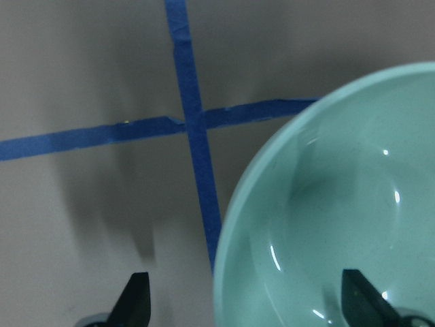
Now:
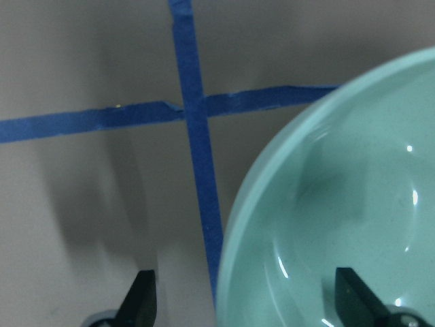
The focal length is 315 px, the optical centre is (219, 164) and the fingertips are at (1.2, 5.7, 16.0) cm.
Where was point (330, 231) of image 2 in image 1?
[322, 231]
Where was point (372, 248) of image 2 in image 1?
[362, 246]
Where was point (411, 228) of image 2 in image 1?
[396, 227]
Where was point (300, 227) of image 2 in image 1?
[294, 227]
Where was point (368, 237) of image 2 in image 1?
[358, 235]
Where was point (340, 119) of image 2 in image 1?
[328, 125]
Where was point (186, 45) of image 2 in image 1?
[186, 66]
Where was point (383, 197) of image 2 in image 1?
[370, 198]
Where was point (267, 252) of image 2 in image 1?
[263, 251]
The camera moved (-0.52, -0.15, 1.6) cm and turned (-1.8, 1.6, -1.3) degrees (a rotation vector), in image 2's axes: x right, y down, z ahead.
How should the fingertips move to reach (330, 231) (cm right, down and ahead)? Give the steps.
Same point in image 1: (322, 231)
Lens distortion: small
Without the rotation = (322, 231) rotated by (1.8, -1.6, 1.3) degrees = (310, 222)
Disparity in x = 310 − 330 = -20 px
Pixels from centre = 310 − 219 = 91 px
Depth = (focal length × move right − pixels from centre × move ahead) ÷ disparity = (315 × (-0.52) − 91 × 1.6) ÷ (-20) = (-163.8 − 145.6) ÷ (-20) = -309.4 ÷ (-20) = 15.5 cm
Right of the camera = (x − centre x) × depth ÷ focal length = (330 − 219) × 15.5 ÷ 315 = 5.5 cm
Down from the camera = (y − centre y) × depth ÷ focal length = (231 − 164) × 15.5 ÷ 315 = 3.3 cm
Offset = (right, down, depth) − fingertips = (5.5, 3.3, 15.5) − (1.2, 5.7, 16.0) = (4.3, -2.4, -0.5) cm
Between the fingers? no
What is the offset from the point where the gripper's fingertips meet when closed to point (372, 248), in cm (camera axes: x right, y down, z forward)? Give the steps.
Same point in image 1: (362, 246)
Lens distortion: small
Without the rotation = (362, 246) rotated by (1.8, -1.6, 1.3) degrees = (349, 238)
Disparity in x = 349 − 372 = -23 px
Pixels from centre = 349 − 219 = 130 px
Depth = (focal length × move right − pixels from centre × move ahead) ÷ disparity = (315 × (-0.52) − 130 × 1.6) ÷ (-23) = (-163.8 − 208) ÷ (-23) = -371.8 ÷ (-23) = 16.2 cm
Right of the camera = (x − centre x) × depth ÷ focal length = (372 − 219) × 16.2 ÷ 315 = 7.9 cm
Down from the camera = (y − centre y) × depth ÷ focal length = (248 − 164) × 16.2 ÷ 315 = 4.3 cm
Offset = (right, down, depth) − fingertips = (7.9, 4.3, 16.2) − (1.2, 5.7, 16.0) = (6.7, -1.4, 0.2) cm
Between the fingers? no
